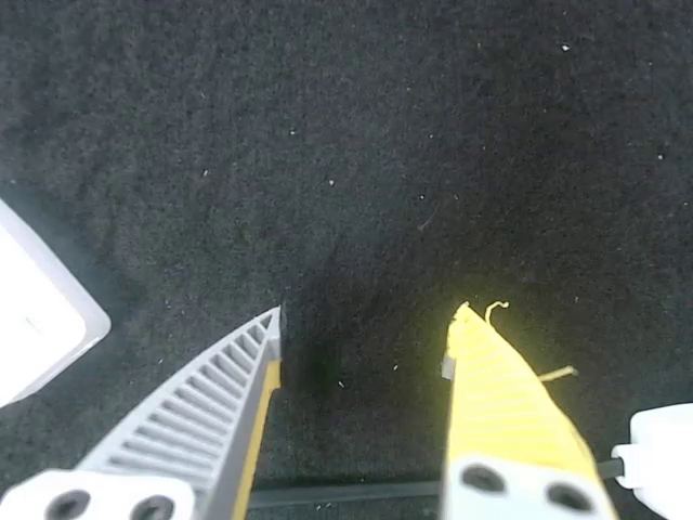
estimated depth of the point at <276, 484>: 142 mm.
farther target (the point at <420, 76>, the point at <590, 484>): The point at <420, 76>.
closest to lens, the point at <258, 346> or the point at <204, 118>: The point at <258, 346>.
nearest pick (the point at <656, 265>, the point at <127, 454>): The point at <127, 454>.
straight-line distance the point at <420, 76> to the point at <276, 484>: 130 mm.
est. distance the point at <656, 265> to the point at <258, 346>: 129 mm.
